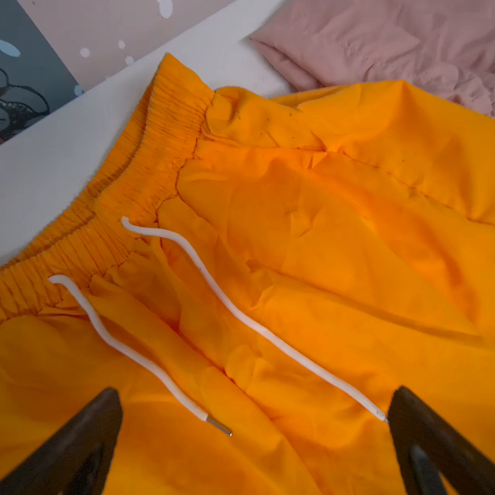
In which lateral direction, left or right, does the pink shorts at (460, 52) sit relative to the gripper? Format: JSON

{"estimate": "right"}

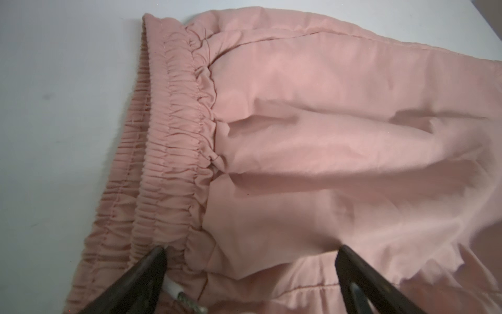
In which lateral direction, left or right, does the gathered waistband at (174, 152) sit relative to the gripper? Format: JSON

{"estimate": "left"}

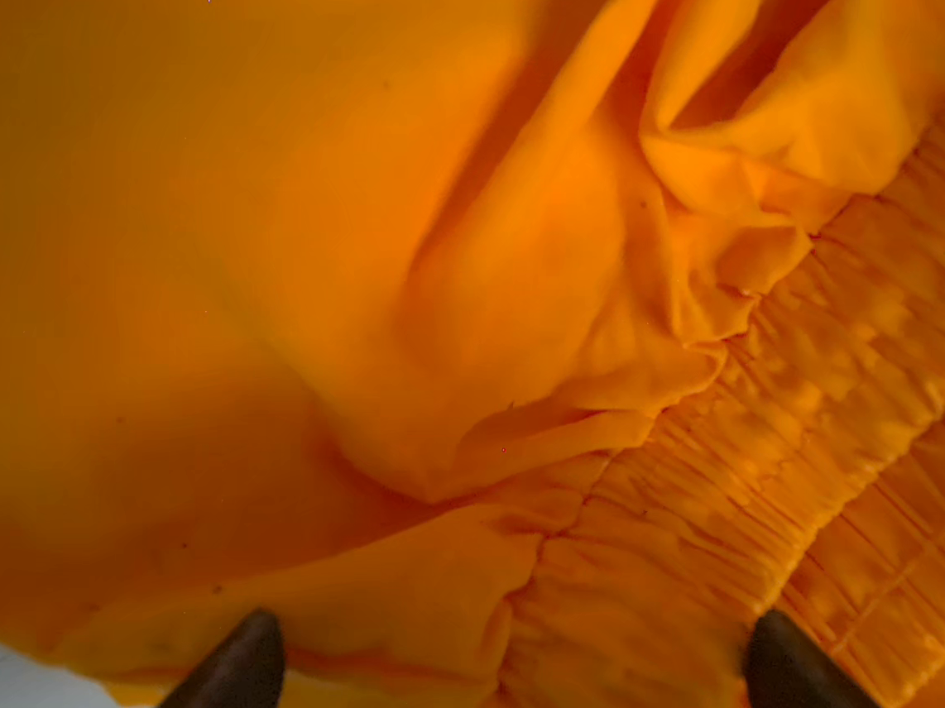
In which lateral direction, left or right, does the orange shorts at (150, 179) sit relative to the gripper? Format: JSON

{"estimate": "left"}

